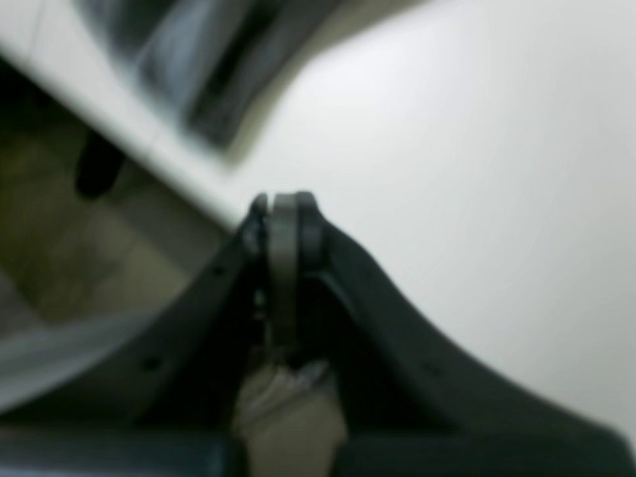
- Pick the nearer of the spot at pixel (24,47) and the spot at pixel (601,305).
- The spot at pixel (601,305)
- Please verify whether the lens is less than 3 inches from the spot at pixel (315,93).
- No
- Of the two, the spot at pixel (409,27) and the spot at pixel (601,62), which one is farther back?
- The spot at pixel (409,27)
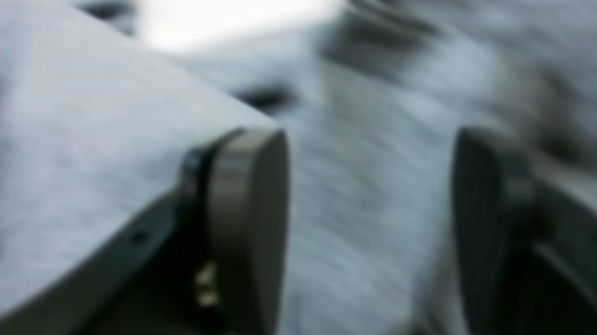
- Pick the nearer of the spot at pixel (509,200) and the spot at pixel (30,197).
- The spot at pixel (509,200)
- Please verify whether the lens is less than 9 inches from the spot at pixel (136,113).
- No
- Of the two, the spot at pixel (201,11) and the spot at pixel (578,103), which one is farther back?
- The spot at pixel (201,11)
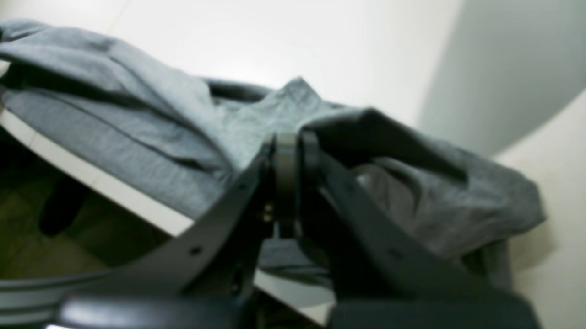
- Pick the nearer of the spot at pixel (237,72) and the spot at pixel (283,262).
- The spot at pixel (283,262)
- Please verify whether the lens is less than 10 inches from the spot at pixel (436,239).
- Yes
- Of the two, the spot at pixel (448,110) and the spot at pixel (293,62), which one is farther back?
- The spot at pixel (293,62)
